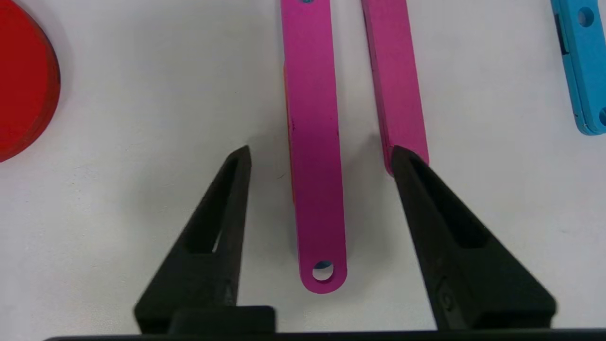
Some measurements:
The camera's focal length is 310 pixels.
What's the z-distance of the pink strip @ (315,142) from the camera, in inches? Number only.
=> 4.9
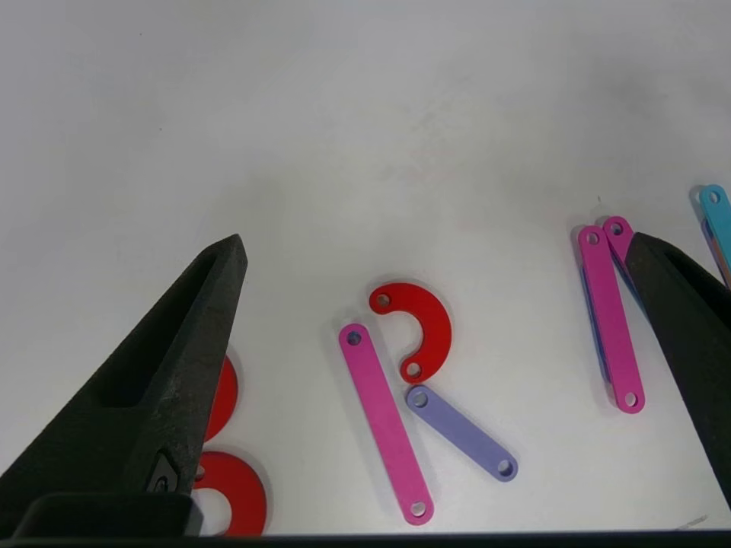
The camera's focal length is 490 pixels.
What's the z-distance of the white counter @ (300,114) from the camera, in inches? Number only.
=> 13.9
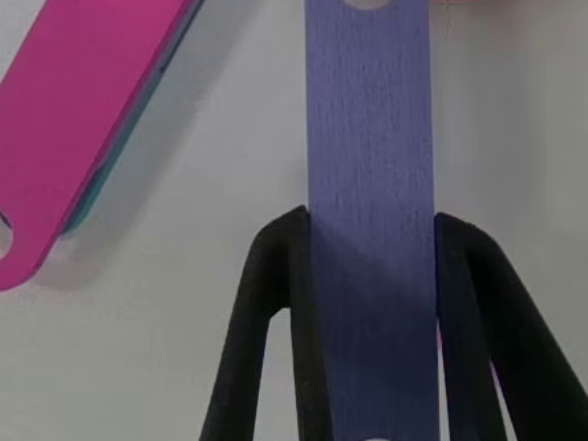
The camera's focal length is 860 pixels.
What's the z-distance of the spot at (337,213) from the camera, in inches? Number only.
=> 4.7
